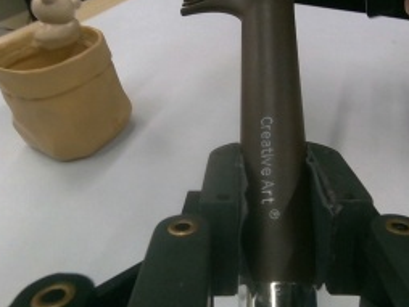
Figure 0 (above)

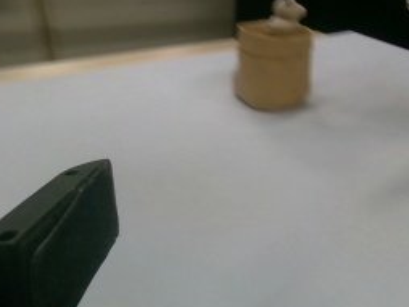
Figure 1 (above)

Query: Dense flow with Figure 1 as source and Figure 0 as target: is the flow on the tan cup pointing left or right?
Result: left
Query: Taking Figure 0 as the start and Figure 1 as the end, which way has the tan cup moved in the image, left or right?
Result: right
